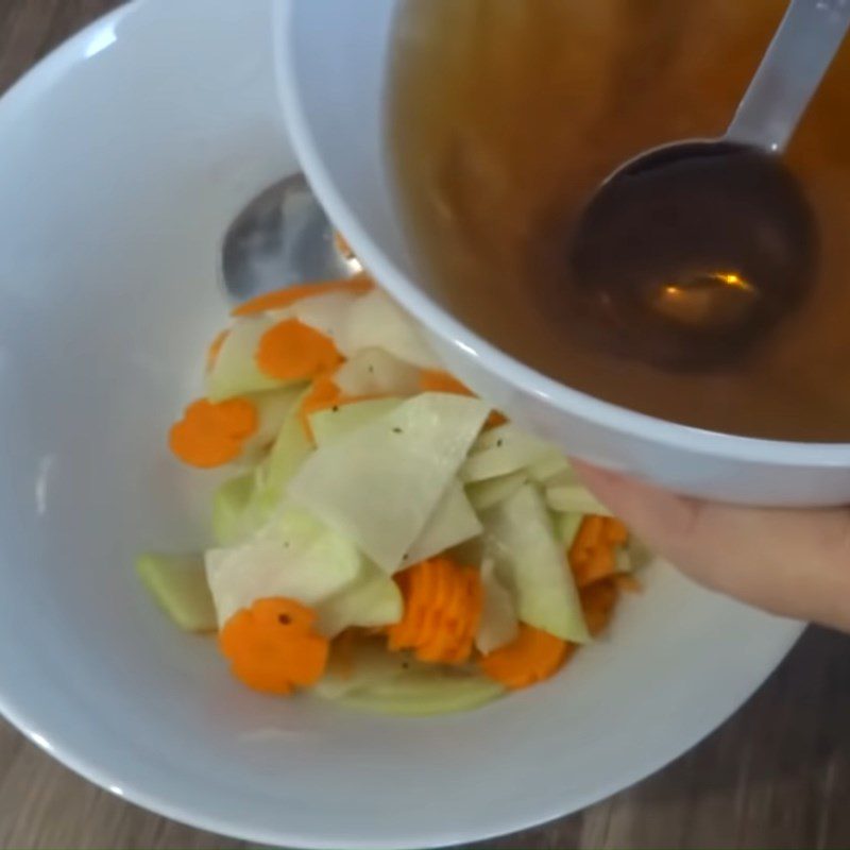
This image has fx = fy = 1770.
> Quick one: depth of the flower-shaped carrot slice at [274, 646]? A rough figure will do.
roughly 0.43 m
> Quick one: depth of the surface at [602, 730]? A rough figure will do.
roughly 0.42 m
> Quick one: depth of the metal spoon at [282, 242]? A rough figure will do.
roughly 0.51 m
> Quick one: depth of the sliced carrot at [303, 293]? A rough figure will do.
roughly 0.50 m
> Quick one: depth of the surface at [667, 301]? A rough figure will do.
roughly 0.38 m
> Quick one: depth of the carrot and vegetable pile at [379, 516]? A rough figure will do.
roughly 0.44 m
